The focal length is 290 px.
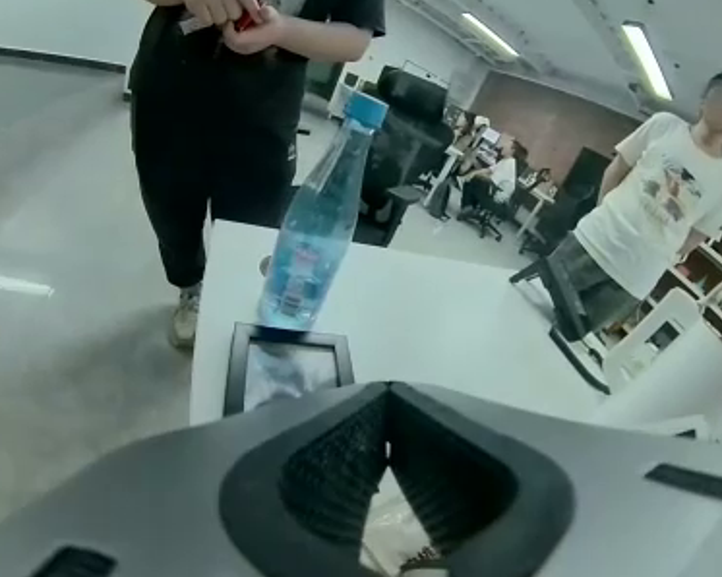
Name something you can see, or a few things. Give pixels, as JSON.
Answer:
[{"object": "tea bag", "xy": [403, 537]}]

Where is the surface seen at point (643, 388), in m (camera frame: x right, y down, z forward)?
(0.365, 0.148, 0.284)

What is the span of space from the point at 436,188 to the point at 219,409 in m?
3.14

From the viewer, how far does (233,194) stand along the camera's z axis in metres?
0.66

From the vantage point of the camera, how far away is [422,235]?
260.2cm

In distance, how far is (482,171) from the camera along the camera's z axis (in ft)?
9.82

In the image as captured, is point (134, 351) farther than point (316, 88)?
No

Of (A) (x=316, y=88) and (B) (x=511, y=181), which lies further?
(A) (x=316, y=88)

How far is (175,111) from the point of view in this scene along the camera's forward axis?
18.31 inches

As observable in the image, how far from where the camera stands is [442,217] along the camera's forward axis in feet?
10.26

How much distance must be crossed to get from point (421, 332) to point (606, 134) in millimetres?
4865

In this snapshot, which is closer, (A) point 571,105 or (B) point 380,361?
(B) point 380,361

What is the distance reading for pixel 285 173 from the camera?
66.5cm

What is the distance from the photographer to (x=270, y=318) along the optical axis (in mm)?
294

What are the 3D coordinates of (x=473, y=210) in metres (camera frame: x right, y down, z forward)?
(1.389, -0.952, 3.340)

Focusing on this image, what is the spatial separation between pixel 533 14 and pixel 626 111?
1.94 metres

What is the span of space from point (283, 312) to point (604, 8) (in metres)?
3.77

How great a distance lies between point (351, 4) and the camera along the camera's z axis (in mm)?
418
